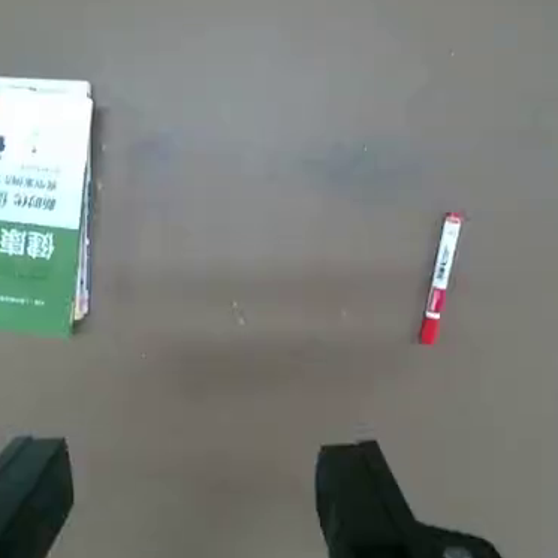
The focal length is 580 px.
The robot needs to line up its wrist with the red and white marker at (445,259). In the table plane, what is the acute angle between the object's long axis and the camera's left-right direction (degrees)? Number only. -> 80
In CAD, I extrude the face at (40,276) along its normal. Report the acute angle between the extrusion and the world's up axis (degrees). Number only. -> 3
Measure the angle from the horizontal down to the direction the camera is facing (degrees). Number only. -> 80
